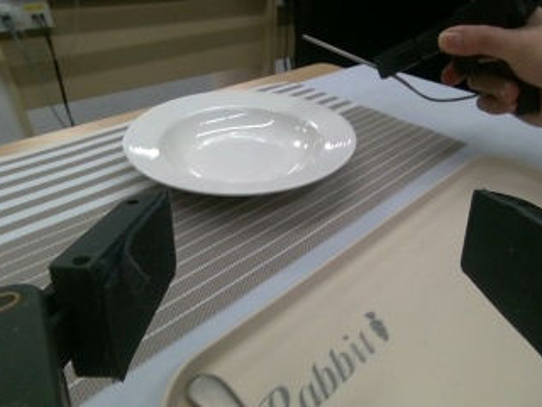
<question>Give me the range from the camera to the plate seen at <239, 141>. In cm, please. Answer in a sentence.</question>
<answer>The distance from the camera to the plate seen at <239, 141> is 39cm.</answer>
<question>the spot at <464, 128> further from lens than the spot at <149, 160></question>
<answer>yes</answer>
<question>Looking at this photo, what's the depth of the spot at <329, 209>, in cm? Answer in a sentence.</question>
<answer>The distance from the camera to the spot at <329, 209> comes out to 31cm.</answer>
